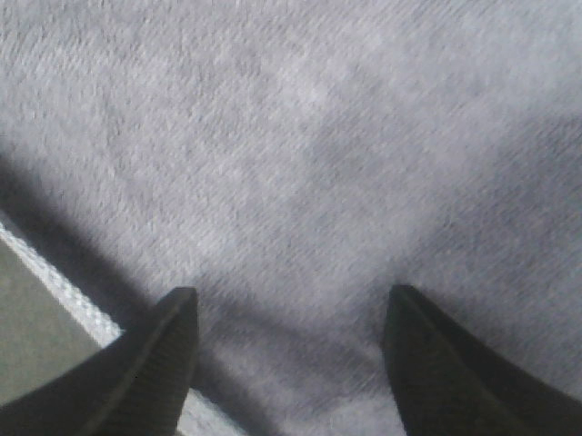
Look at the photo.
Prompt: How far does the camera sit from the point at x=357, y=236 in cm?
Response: 12.1 cm.

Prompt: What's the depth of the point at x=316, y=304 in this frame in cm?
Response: 12.4 cm.

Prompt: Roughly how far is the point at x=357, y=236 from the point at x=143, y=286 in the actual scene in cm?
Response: 6.2 cm.

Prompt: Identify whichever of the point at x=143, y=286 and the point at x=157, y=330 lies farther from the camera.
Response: The point at x=143, y=286.

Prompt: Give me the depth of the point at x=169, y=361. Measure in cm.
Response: 9.4 cm.

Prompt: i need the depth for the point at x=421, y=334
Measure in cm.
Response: 9.4 cm.

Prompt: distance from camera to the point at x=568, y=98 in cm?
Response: 11.0 cm.

